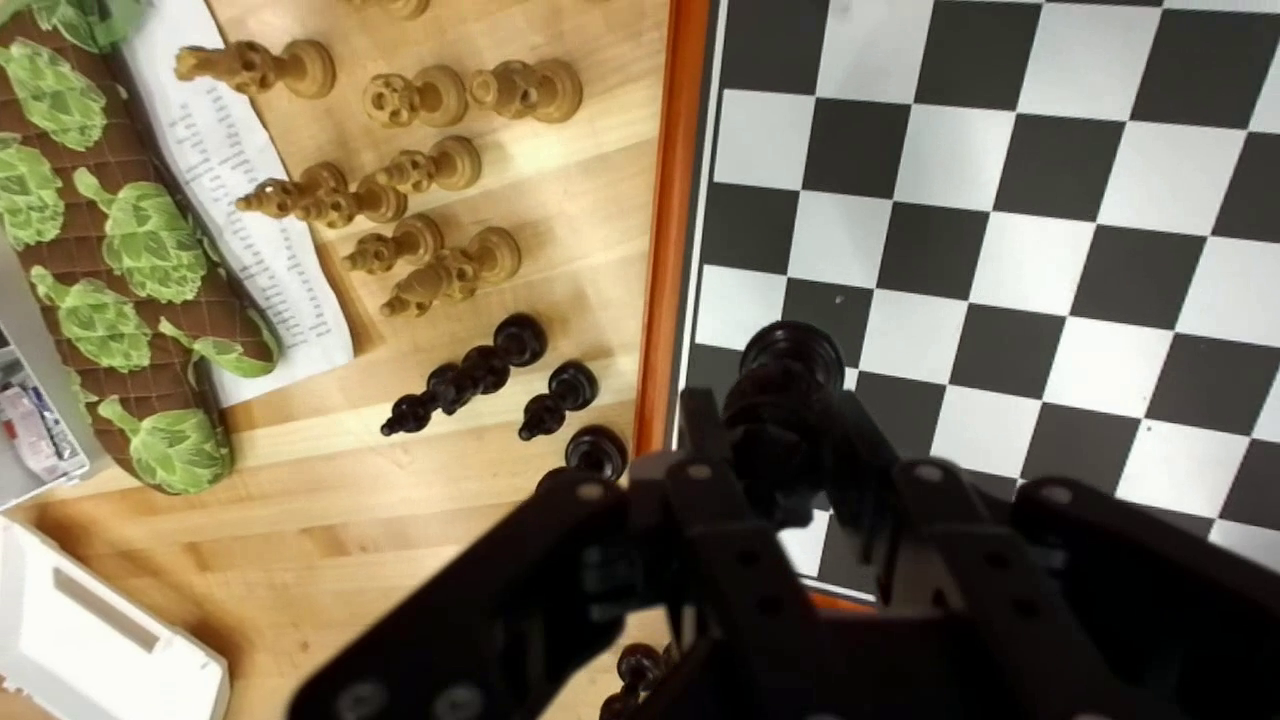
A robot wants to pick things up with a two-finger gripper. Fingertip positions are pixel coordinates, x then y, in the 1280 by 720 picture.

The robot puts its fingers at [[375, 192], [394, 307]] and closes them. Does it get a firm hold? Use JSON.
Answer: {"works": true}

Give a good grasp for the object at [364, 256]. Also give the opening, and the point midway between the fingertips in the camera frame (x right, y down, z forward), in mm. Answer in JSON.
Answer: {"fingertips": [[376, 212], [398, 287]], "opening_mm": 40, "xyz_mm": [-132, -57, 381]}

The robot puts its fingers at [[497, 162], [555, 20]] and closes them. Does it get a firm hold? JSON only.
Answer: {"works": true}

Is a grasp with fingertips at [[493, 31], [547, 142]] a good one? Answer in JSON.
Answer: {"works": true}

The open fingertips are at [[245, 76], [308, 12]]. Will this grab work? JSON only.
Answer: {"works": false, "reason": "finger_hits_object"}

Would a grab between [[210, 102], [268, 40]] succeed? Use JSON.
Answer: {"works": true}

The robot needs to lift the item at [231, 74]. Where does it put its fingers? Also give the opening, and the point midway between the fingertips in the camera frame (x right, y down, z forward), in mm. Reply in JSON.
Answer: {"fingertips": [[234, 121], [243, 11]], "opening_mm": 52, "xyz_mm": [-191, -139, 349]}

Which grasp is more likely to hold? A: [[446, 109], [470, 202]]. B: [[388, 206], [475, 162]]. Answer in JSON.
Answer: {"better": "B", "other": "misses"}

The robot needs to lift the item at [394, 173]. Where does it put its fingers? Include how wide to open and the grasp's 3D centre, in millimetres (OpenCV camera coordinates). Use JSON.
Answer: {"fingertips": [[376, 186], [474, 151]], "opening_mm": 60, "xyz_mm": [-106, -93, 359]}

